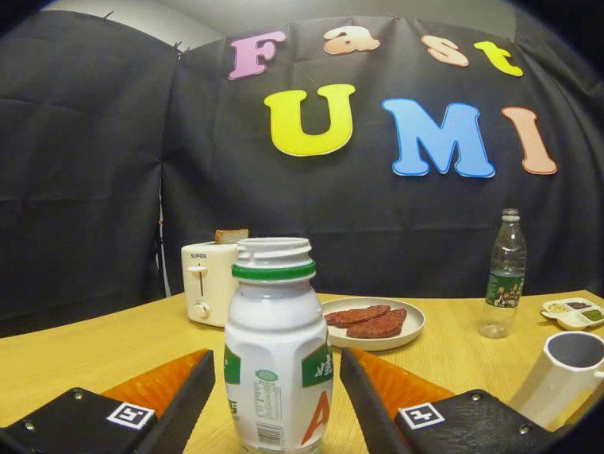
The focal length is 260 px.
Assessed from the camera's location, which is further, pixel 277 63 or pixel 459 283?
pixel 277 63

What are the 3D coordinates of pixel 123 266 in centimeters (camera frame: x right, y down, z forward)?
(-57.4, 13.5, 69.0)

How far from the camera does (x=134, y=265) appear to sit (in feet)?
2.39

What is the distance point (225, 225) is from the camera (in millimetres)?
797

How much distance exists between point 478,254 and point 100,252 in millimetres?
1106

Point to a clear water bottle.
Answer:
(504, 276)

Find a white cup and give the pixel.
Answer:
[565,375]

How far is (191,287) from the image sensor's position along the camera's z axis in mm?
371

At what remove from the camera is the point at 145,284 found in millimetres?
760

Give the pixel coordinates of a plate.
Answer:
[413, 327]

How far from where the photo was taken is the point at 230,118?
82.4cm

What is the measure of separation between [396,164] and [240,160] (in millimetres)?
474

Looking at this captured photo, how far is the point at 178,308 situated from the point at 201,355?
41.9 cm

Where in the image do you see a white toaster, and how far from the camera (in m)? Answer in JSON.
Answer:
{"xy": [208, 292], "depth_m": 0.367}

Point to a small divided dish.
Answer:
[575, 314]

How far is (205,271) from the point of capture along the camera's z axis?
1.207 ft

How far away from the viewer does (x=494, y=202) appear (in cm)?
59.8

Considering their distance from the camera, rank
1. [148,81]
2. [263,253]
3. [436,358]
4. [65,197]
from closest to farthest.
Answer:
[263,253], [436,358], [65,197], [148,81]

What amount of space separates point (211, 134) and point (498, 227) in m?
0.98

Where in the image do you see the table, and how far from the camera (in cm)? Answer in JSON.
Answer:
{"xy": [86, 359], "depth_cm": 19.2}

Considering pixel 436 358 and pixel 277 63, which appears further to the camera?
pixel 277 63

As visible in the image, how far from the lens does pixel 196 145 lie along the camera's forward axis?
2.645ft

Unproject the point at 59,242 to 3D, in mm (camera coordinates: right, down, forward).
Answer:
(-677, 29, 495)
